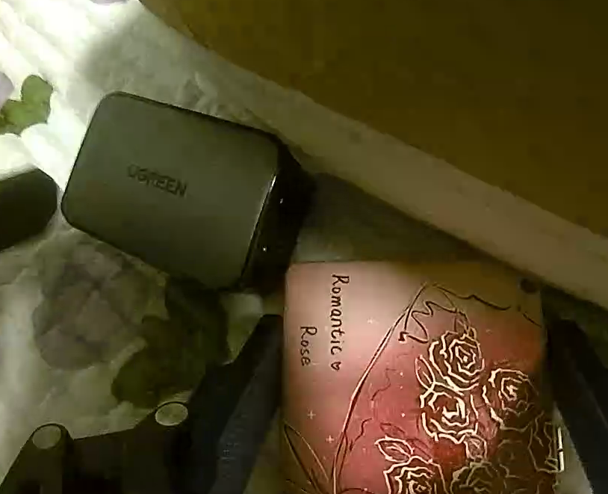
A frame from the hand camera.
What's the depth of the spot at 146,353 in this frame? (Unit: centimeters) 13cm
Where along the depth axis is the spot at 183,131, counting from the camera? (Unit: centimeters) 11cm
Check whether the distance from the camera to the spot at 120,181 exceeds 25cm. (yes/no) No
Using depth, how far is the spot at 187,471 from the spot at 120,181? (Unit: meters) 0.07m
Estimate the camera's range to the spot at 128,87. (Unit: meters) 0.17m
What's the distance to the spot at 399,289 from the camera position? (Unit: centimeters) 11cm
